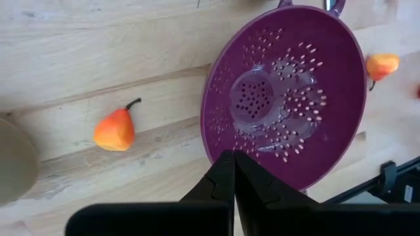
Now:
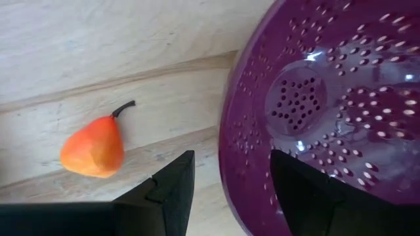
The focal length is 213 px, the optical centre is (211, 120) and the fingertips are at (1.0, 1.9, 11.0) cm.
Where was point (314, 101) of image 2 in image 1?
[265, 97]
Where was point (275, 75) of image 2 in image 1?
[236, 80]
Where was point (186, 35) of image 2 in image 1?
[176, 53]
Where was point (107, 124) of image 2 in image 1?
[124, 114]
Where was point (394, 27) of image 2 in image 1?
[307, 50]
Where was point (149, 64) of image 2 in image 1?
[151, 73]
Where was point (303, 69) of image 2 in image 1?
[256, 76]
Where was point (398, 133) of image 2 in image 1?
[318, 117]
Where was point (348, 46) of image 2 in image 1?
[284, 60]
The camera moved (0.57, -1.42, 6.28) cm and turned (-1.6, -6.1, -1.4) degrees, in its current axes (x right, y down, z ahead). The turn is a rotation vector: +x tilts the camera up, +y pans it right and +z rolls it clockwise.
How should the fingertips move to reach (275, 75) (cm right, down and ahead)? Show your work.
In image 1: (236, 80)
Lens distortion: small
Without the rotation = (236, 80) rotated by (1.6, 6.1, 1.4) degrees = (261, 74)
Parallax in x = 261 − 275 = -14 px
Pixels from centre = 261 − 211 = 50 px
Depth = (focal length × move right − pixels from centre × move ahead) ÷ parallax = (213 × 0.57 − 50 × 6.28) ÷ (-14) = (121.41 − 314) ÷ (-14) = -192.59 ÷ (-14) = 13.8 cm
Right of the camera = (x − centre x) × depth ÷ focal length = (275 − 211) × 13.8 ÷ 213 = 4.1 cm
Down from the camera = (y − centre y) × depth ÷ focal length = (75 − 120) × 13.8 ÷ 213 = -2.9 cm
From the fingertips = (right, down, depth) − fingertips = (4.1, -2.9, 13.8) − (1.0, 1.9, 11.0) = (3.1, -4.8, 2.8) cm
Between the fingers? no
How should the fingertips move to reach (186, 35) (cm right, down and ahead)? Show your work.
In image 1: (176, 53)
Lens distortion: small
Without the rotation = (176, 53) rotated by (1.6, 6.1, 1.4) degrees = (200, 47)
Parallax in x = 200 − 186 = 14 px
Pixels from centre = 200 − 211 = -11 px
Depth = (focal length × move right − pixels from centre × move ahead) ÷ parallax = (213 × 0.57 − (-11) × 6.28) ÷ 14 = (121.41 − (-69.08)) ÷ 14 = 190.49 ÷ 14 = 13.6 cm
Right of the camera = (x − centre x) × depth ÷ focal length = (186 − 211) × 13.6 ÷ 213 = -1.6 cm
Down from the camera = (y − centre y) × depth ÷ focal length = (35 − 120) × 13.6 ÷ 213 = -5.4 cm
From the fingertips = (right, down, depth) − fingertips = (-1.6, -5.4, 13.6) − (1.0, 1.9, 11.0) = (-2.6, -7.3, 2.6) cm
Between the fingers? no
